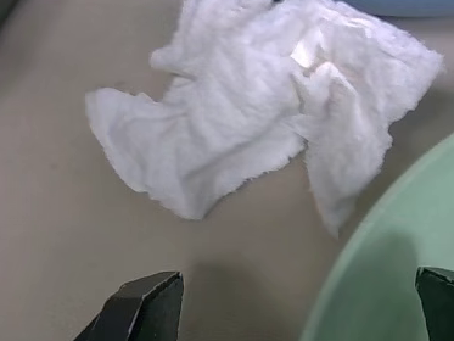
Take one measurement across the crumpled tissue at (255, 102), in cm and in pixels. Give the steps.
Physical span ≈ 6.0 cm
Edges: (165, 46), (375, 176)
Span in the image = sqrt((375 - 165)^2 + (176 - 46)^2) = 247 px
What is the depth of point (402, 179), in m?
0.11
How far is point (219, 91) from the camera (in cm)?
10.6
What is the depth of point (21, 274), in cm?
11.8
